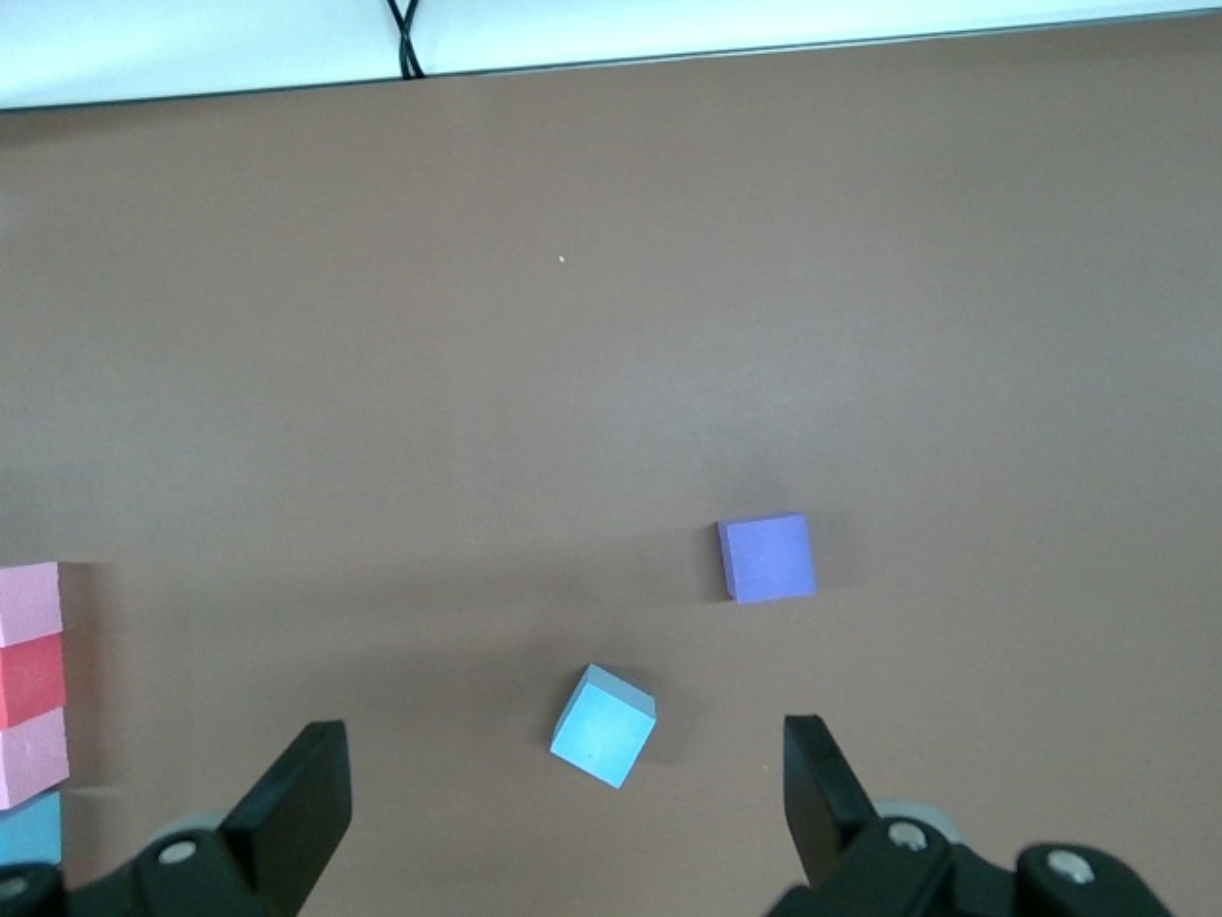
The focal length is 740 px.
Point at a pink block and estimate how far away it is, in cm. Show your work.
Pixel: (27, 587)
Edge pixels: (27, 565), (31, 638)
Apparent size = √((31 − 27)² + (638 − 565)²) = 73 px
Real size ≈ 5.8 cm
Distance = focal length × real size / apparent size = 740 × 5.8 / 73 = 58.8 cm
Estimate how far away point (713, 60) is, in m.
0.61
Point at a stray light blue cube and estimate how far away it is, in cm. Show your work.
Pixel: (608, 717)
Edge pixels: (582, 768), (628, 684)
Apparent size = √((628 − 582)² + (768 − 684)²) = 96 px
Real size ≈ 7.0 cm
Distance = focal length × real size / apparent size = 740 × 7.0 / 96 = 54.0 cm
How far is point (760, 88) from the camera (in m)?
0.61
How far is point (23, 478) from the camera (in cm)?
61.9
